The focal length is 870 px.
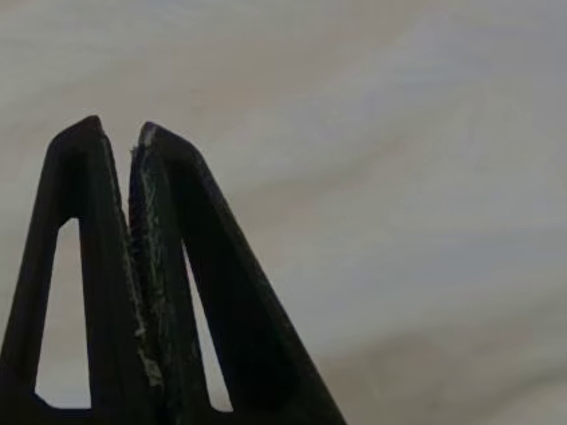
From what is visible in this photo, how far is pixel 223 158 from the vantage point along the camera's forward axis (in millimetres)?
291

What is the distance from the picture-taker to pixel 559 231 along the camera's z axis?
31.3cm

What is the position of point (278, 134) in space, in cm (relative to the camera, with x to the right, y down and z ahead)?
(-0.3, -2.6, 30.3)

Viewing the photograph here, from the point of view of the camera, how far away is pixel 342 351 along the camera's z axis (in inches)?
10.64

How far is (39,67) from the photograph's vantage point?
29.1 centimetres

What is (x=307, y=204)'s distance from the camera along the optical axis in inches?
11.59

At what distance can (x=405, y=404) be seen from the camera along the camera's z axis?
26.9cm

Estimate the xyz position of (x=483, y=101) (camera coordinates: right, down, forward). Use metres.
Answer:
(0.068, -0.040, 0.334)

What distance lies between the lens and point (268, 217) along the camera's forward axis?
0.288 meters

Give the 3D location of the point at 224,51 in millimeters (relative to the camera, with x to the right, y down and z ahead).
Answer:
(-22, -58, 316)

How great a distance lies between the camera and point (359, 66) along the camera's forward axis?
1.079ft

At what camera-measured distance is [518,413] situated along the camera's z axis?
27.7 cm
